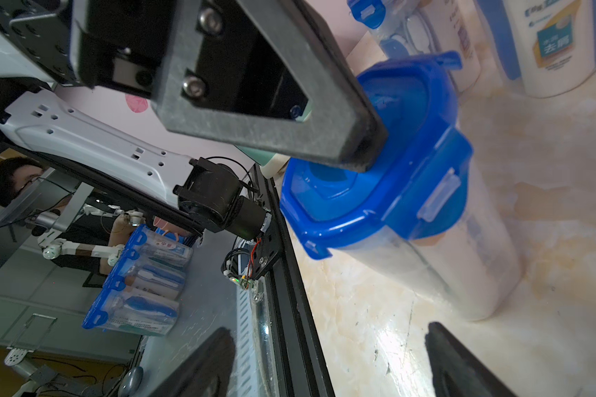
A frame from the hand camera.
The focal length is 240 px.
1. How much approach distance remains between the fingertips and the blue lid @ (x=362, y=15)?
201 mm
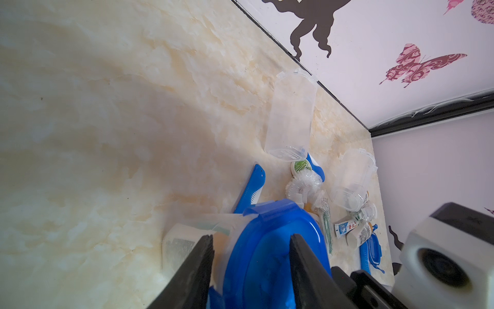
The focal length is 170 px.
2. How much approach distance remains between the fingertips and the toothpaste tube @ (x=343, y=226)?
229 mm
